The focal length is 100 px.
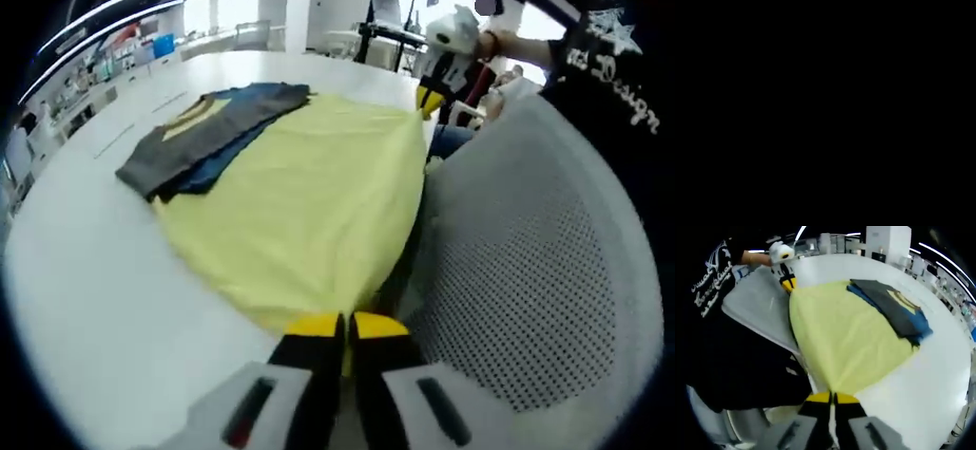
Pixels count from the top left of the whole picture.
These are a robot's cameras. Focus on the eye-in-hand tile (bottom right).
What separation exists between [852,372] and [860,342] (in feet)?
0.194

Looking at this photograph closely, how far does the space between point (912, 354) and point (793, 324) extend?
10.51 inches

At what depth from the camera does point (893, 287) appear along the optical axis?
0.338m

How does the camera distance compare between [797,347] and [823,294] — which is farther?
[823,294]

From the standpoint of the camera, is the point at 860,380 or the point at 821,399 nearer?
the point at 821,399

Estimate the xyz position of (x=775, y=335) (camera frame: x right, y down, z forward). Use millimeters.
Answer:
(-97, -18, 153)

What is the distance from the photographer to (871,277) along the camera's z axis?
38.4cm

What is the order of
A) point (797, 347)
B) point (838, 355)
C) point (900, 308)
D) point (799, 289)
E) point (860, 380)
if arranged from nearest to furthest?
1. point (860, 380)
2. point (838, 355)
3. point (797, 347)
4. point (900, 308)
5. point (799, 289)

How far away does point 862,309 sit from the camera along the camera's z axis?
224mm

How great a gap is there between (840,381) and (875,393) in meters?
0.062

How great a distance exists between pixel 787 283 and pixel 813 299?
0.113m

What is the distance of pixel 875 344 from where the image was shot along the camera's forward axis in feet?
0.548

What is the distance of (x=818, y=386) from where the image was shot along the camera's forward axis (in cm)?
13.3

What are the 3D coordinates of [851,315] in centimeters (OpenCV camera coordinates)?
(4.6, -6.7, 21.1)

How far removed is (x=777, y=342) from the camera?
148 millimetres

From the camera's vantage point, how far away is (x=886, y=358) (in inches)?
5.98

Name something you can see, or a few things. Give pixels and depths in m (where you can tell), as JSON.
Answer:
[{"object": "chair", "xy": [756, 306]}, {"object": "yellow cloth", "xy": [844, 333], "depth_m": 0.183}, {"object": "folded garment", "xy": [891, 306], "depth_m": 0.230}]

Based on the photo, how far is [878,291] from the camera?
264 mm
